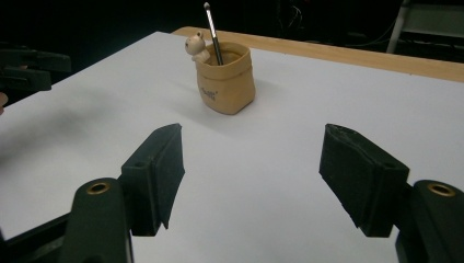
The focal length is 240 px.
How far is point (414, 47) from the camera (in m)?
1.65
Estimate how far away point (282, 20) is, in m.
1.76
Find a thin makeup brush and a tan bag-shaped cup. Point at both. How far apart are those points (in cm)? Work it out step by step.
Thin makeup brush: pixel (208, 13), depth ≈ 31.9 cm
Tan bag-shaped cup: pixel (225, 82), depth ≈ 29.8 cm
Offset across the image ≈ 10.1 cm
Depth offset = 31.9 - 29.8 = 2.1 cm
Distance = √(offset across the image² + depth offset²) = √(10.1² + 2.1²) = 10.3 cm
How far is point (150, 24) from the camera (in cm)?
88.5
